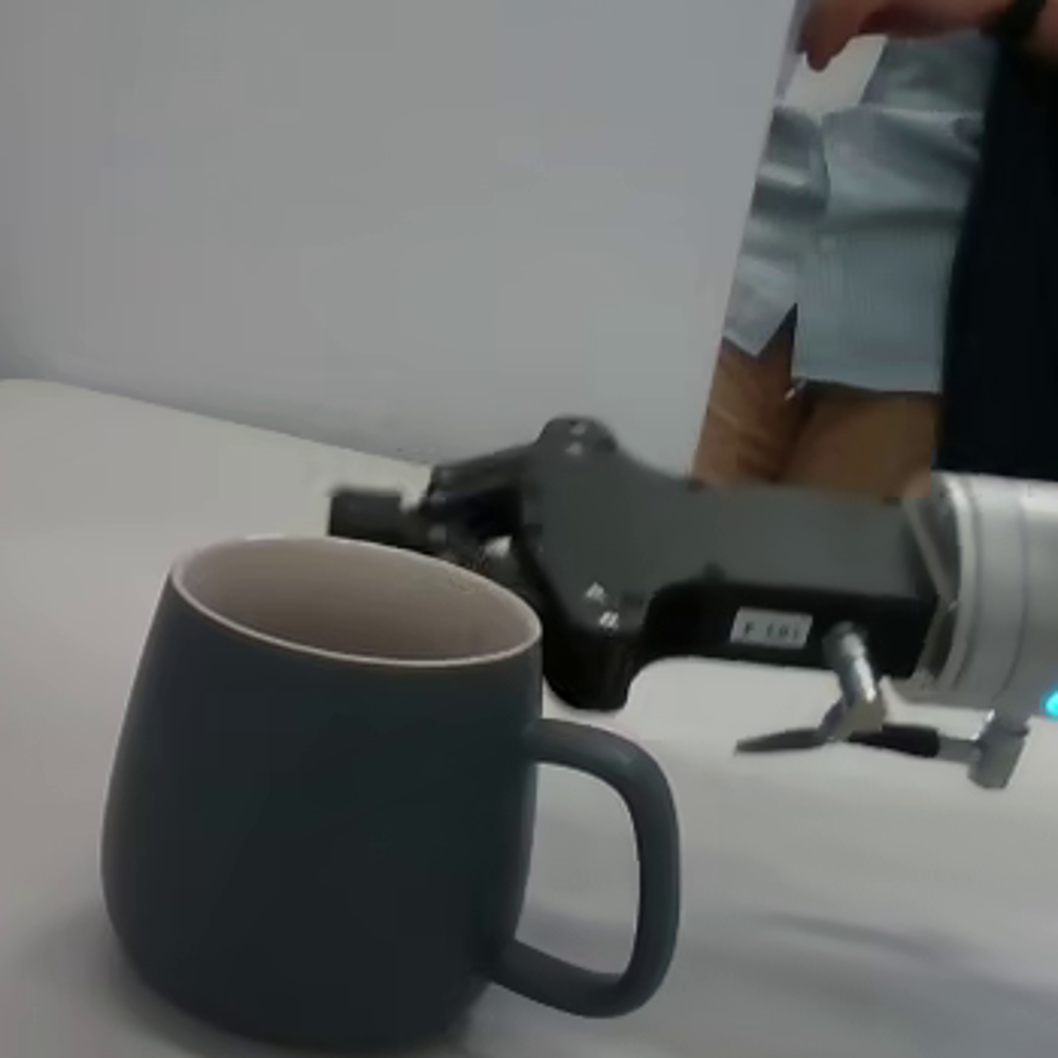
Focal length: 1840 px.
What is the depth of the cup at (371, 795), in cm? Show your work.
Real span: about 11.9 cm
Endpoints: (110, 795), (668, 795)
Span in pixels = 668 - 110 = 558 px
Depth = focal length * real span / span in pixels = 1840 * 11.9 / 558 = 39.2 cm
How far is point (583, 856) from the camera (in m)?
0.495
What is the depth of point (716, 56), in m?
0.835
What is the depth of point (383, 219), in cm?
88.5
